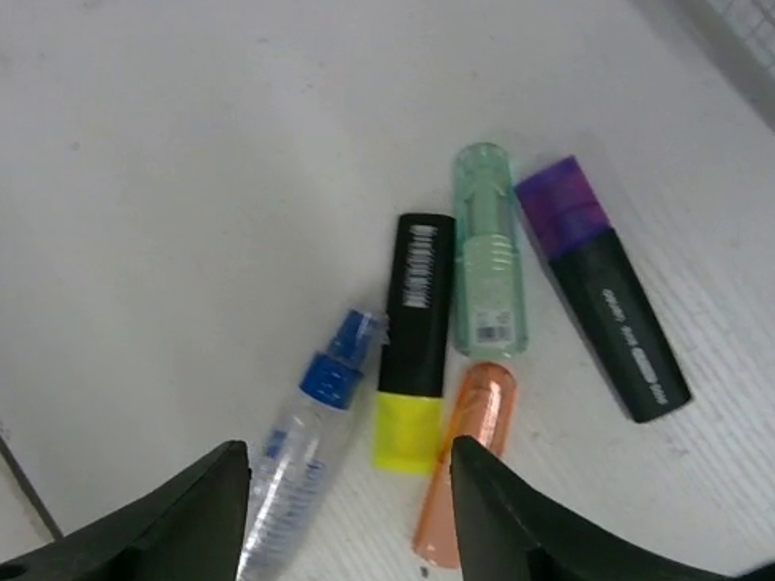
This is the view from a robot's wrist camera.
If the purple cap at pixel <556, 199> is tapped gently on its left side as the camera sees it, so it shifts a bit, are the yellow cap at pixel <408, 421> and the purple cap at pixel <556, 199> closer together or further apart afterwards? further apart
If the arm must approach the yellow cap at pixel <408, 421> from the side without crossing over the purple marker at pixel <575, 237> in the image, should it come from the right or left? left
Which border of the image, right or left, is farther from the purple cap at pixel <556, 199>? left
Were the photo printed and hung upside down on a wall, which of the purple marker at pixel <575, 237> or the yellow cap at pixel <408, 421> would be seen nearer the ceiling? the yellow cap
